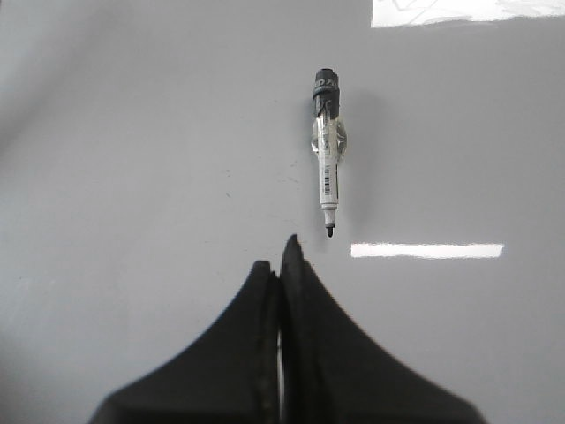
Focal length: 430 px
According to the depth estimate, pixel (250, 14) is 40 cm from the camera.
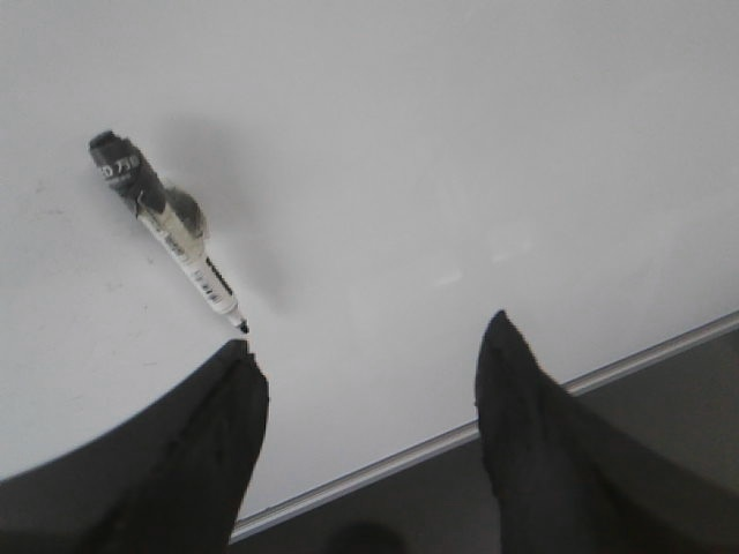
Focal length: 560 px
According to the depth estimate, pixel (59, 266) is 32 cm from the camera.
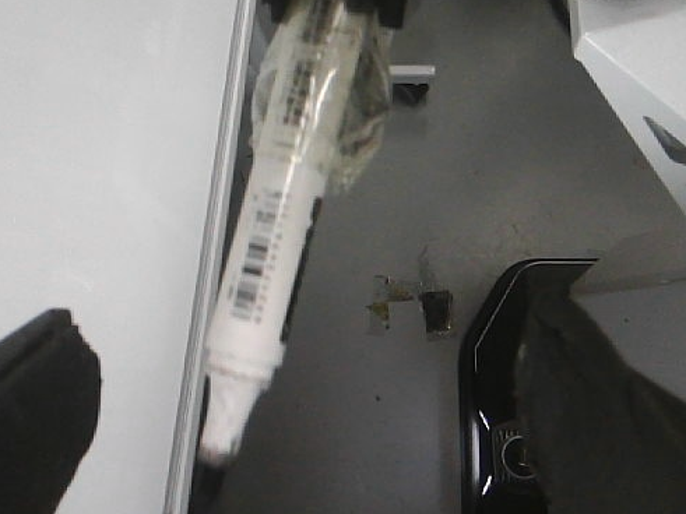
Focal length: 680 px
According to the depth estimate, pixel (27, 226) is 36 cm from the camera.
